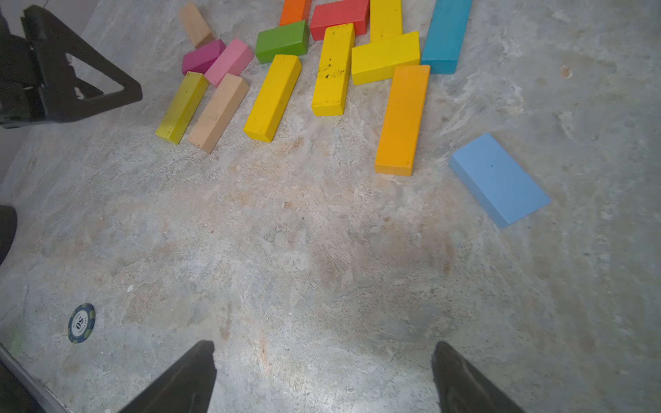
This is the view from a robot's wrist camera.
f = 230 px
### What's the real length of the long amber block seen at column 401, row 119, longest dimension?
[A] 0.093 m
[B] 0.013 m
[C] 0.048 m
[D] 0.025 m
A

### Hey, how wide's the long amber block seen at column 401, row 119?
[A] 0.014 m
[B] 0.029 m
B

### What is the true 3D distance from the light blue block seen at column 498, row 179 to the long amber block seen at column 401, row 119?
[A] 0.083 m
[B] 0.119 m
A

